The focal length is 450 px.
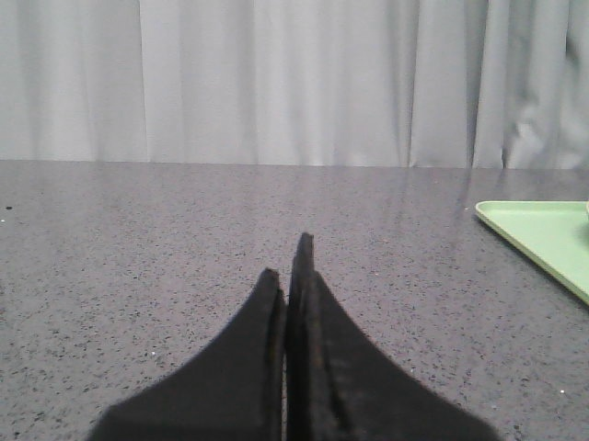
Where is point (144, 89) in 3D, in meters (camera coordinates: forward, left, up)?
(0.719, 0.240, 0.175)

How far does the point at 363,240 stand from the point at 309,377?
1.239 feet

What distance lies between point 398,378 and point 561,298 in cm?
33.9

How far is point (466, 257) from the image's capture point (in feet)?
1.371

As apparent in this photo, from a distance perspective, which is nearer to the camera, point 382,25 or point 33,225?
point 33,225

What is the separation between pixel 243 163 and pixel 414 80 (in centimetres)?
31.2

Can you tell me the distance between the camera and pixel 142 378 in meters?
0.253

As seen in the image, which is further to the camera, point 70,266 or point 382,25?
point 382,25

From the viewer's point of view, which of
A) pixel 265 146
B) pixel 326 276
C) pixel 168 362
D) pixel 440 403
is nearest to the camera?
pixel 440 403

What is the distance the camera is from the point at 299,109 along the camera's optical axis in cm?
74.0

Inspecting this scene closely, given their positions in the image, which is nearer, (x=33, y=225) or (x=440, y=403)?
(x=440, y=403)

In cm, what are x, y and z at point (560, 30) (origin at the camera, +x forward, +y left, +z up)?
(71.8, -41.8, 26.8)

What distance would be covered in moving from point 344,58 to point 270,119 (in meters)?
0.154

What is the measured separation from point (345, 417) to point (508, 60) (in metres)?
0.803

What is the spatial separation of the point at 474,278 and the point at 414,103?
428 millimetres

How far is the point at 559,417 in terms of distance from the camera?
0.231m

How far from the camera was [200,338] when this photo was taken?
28.9cm

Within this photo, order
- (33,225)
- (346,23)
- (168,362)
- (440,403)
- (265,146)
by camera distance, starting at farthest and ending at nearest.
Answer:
1. (265,146)
2. (346,23)
3. (33,225)
4. (168,362)
5. (440,403)

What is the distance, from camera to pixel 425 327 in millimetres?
307

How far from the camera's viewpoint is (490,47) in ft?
2.356

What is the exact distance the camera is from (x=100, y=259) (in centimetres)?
39.8

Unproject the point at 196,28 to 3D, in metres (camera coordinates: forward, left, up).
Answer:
(0.693, 0.151, 0.263)

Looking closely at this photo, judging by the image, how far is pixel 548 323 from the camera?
315 millimetres
